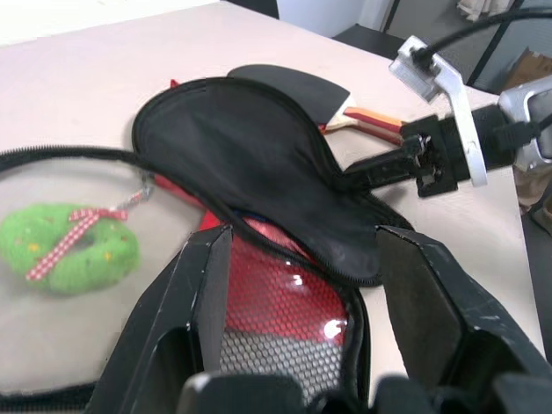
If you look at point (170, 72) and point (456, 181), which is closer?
point (456, 181)

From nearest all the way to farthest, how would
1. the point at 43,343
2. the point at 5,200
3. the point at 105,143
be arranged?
the point at 43,343 → the point at 5,200 → the point at 105,143

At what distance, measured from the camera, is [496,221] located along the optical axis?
33.2 centimetres

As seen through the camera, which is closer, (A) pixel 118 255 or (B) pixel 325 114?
(A) pixel 118 255

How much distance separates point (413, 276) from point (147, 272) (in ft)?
0.559

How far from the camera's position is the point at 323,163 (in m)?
0.318

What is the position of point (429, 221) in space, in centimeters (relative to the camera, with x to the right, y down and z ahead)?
(13.9, 1.3, 31.3)

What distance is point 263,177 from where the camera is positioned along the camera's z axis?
0.301 metres

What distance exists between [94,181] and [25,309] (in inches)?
4.29

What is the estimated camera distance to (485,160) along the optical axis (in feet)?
0.778

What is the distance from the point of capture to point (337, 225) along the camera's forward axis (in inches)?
10.90

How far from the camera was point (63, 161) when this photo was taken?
0.267m

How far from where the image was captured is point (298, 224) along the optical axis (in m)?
0.266

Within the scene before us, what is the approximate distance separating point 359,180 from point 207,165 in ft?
0.424

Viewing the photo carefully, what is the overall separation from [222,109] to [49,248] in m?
0.214

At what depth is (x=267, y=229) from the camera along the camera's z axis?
0.831ft

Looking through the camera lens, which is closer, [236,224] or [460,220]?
[236,224]

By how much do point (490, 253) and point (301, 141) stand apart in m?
0.197

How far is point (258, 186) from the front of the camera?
11.52 inches

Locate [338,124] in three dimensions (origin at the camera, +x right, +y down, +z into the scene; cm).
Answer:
(7.4, -9.7, 40.8)

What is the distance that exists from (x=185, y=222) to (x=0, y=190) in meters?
0.124

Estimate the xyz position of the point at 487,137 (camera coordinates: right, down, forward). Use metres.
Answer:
(0.142, -0.047, 0.231)

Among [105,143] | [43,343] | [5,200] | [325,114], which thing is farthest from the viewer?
[325,114]
